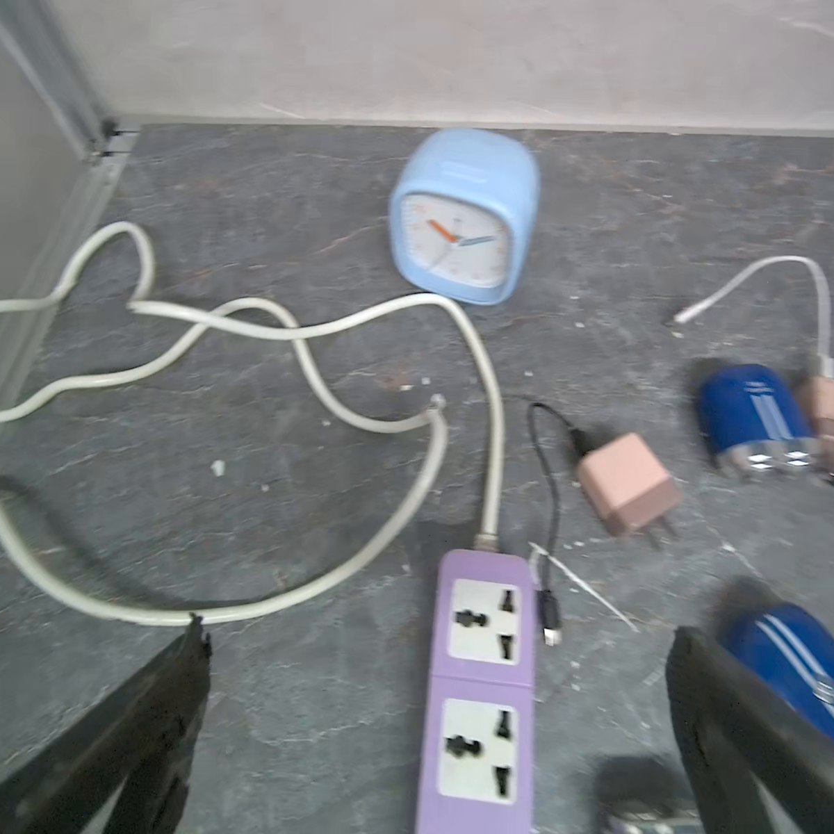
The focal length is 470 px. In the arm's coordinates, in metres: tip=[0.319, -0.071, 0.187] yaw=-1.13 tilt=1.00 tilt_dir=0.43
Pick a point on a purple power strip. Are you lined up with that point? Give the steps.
Purple power strip: at (483, 692)
Spot straight below the gripper: (432, 677)
Offset right in the image ≈ 0.024 m
Offset up in the image ≈ -0.006 m
Image right, in the arm's axes = (cos(yaw), sin(yaw)) = (cos(-1.13), sin(-1.13)) = (0.427, -0.904)
Image up, in the arm's axes = (-sin(yaw), cos(yaw)) = (0.904, 0.427)
Move = offset right × image right + offset up × image up = 0.024 × (0.427, -0.904) + (-0.006) × (0.904, 0.427) = (0.005, -0.024) m
Target = tip + move = (0.319, -0.071) + (0.005, -0.024) = (0.324, -0.095) m
Distance to move = √(0.005² + (-0.024)²) = 0.025 m
Lined up (within 0.02 m)? 0.025 ≥ 0.02, so no
